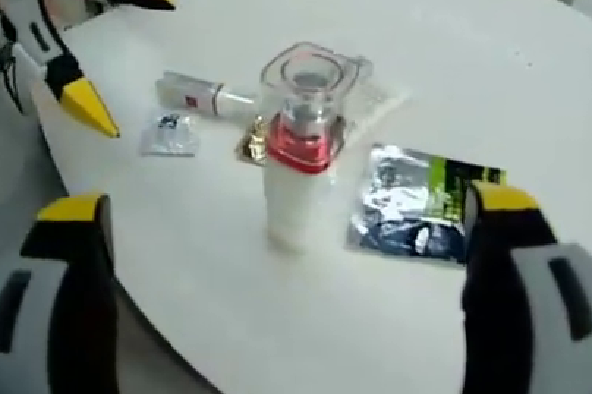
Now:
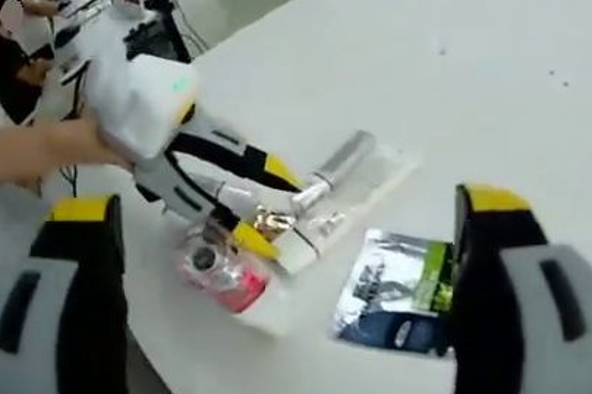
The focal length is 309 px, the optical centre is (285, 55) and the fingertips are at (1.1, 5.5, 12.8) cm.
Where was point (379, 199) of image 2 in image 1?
[382, 115]
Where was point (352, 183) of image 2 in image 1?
[359, 96]
